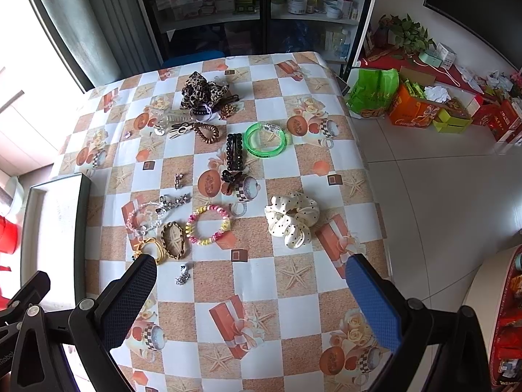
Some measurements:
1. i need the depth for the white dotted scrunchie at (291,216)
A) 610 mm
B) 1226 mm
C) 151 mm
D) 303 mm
D
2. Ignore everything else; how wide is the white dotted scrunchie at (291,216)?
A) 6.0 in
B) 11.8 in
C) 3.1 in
C
